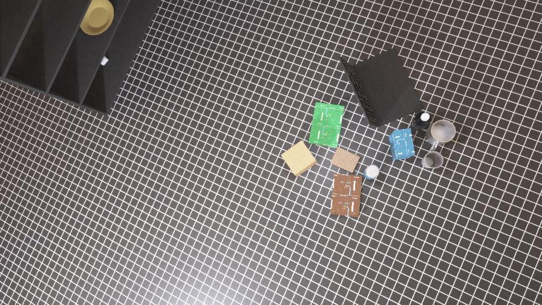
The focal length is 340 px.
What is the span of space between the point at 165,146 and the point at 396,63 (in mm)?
1147

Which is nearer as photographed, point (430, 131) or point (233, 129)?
point (430, 131)

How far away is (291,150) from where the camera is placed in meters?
1.45

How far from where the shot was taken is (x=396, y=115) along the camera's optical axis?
146.5cm

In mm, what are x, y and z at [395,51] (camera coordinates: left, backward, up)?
(-551, -1500, 444)

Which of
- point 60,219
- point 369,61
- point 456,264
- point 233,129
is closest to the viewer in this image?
point 456,264

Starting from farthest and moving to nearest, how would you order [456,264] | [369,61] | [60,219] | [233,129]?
[60,219]
[233,129]
[369,61]
[456,264]

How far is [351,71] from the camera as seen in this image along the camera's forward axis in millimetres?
1449

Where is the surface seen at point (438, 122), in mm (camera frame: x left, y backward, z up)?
(-685, -1387, 122)

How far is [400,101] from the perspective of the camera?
1.47 metres

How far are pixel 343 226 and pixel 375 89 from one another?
0.61m

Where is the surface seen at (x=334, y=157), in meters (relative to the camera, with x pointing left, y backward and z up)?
(-0.275, -1.481, -0.020)

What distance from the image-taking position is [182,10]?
1.76 meters

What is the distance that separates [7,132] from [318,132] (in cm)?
171.2

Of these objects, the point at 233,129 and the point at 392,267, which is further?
the point at 233,129

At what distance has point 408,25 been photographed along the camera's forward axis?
1515 mm

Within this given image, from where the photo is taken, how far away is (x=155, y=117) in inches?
67.37

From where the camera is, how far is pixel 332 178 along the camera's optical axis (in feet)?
4.91

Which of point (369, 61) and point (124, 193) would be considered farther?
point (124, 193)

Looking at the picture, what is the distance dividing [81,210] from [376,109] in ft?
4.99

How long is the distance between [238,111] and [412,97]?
30.85 inches

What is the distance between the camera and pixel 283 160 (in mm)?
1552

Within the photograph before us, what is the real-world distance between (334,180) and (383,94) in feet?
1.41
